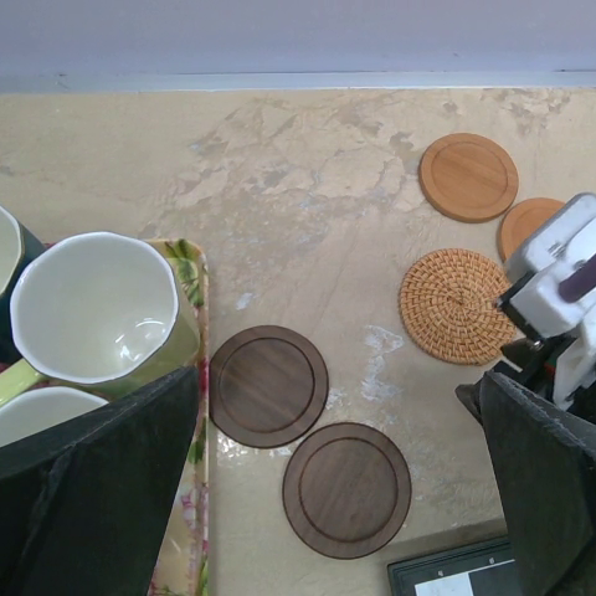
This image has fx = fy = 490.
Input: Is the tan coaster at (469, 174) lost if only the right half of the frame is kept?
Output: No.
Input: Would the woven coaster at (450, 292) sit on the right once the photo is rotated through 180 degrees?
Output: No.
